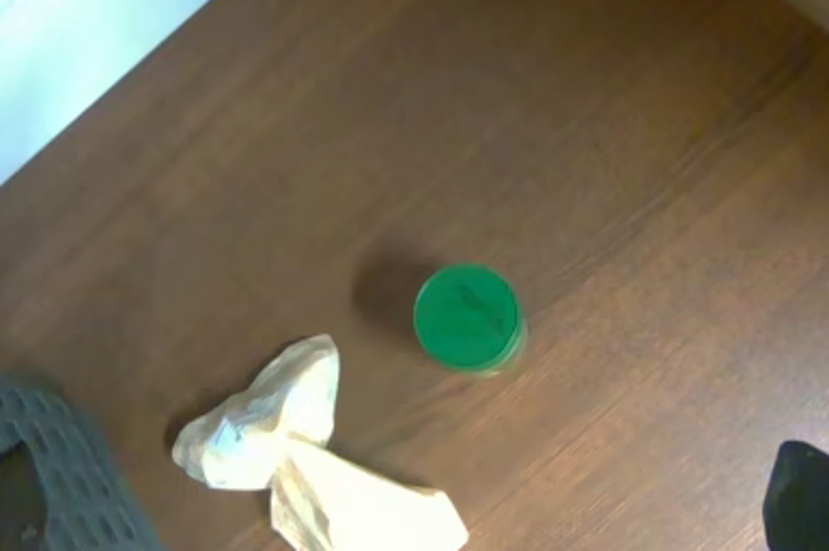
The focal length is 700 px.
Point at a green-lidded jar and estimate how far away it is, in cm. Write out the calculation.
Position in the image: (468, 313)
Edge pixels: (412, 319), (522, 319)
Apparent size = 522 - 412 = 110 px
Actual size ≈ 6.8 cm
Distance = focal length · actual size / apparent size = 700 · 6.8 / 110 = 43.3 cm
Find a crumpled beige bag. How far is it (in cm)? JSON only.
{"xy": [311, 472], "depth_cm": 44.9}
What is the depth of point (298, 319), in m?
0.547
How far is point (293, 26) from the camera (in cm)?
62.4
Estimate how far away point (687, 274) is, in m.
0.493
